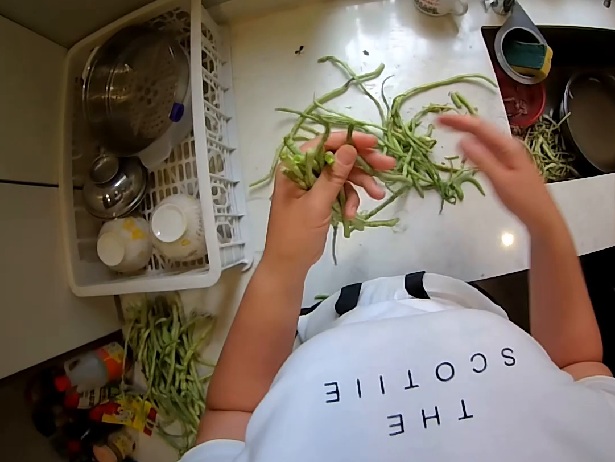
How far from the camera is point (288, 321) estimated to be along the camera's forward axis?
32.7 centimetres

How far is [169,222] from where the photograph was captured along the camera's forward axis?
20.00 inches

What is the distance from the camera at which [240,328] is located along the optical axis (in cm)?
33.9

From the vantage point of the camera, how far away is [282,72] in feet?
2.000

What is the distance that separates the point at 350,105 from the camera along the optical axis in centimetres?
58.8

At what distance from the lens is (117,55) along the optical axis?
1.872 feet

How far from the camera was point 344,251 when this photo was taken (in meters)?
0.599

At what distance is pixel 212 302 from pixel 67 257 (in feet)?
1.017

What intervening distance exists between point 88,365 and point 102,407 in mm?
175

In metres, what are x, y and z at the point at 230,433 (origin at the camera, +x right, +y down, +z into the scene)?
(-0.086, 0.217, 0.324)

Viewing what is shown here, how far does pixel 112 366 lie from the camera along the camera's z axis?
623 mm

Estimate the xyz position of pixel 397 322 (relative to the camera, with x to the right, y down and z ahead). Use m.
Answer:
(0.076, 0.079, 0.285)

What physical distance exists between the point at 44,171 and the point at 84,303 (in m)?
0.297

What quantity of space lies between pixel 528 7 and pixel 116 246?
37.00 inches

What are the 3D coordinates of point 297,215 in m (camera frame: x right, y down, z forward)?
(-0.008, -0.013, 0.291)

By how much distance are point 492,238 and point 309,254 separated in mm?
399

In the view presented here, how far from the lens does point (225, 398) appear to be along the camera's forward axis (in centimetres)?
34.7

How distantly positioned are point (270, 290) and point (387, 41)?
1.710 feet
